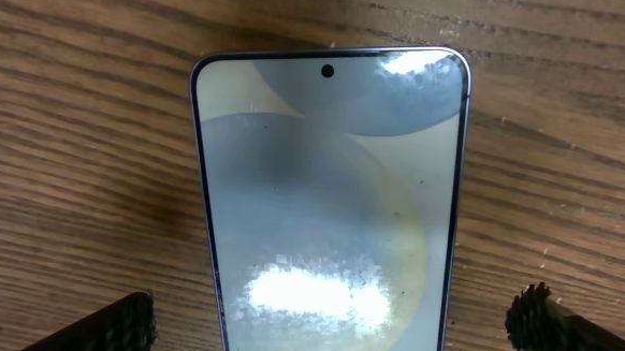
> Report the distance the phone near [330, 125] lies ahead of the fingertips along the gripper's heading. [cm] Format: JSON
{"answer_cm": 3.2}
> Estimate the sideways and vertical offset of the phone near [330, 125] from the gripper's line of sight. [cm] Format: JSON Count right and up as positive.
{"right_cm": 0.3, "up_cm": 4.3}
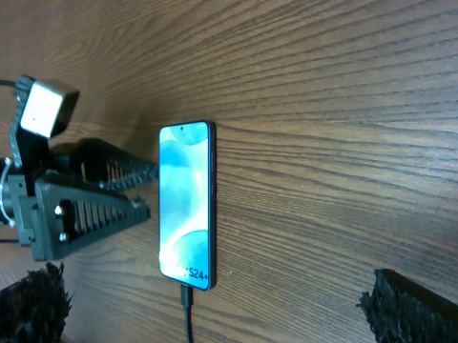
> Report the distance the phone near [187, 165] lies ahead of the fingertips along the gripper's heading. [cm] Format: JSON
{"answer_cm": 20.3}
